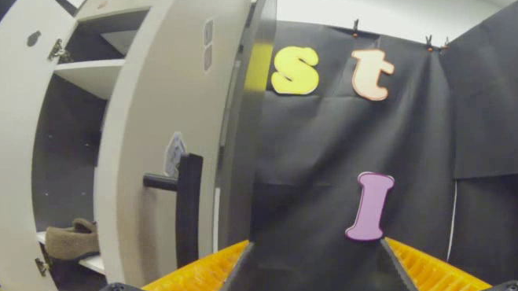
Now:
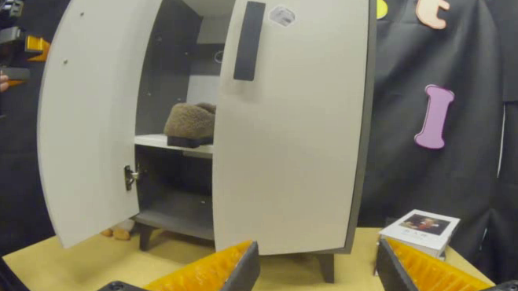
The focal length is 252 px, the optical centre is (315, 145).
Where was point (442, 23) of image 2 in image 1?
[382, 92]
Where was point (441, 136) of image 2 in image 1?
[378, 227]
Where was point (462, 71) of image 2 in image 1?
[406, 150]
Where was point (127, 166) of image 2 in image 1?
[37, 258]
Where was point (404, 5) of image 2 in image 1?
[339, 72]
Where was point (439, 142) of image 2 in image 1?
[374, 233]
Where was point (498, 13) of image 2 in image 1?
[453, 71]
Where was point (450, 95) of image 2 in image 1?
[389, 181]
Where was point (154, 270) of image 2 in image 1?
out of view
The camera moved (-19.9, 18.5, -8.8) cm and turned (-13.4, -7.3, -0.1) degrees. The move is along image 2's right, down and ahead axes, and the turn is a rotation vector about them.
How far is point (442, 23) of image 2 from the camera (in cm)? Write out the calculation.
Match in image 1: (382, 92)
Lens distortion: too large to triangulate
Depth by eye ≈ 92.3 cm
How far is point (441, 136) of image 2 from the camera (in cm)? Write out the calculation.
Match in image 1: (378, 227)
Lens distortion: too large to triangulate
Depth by eye ≈ 95.4 cm
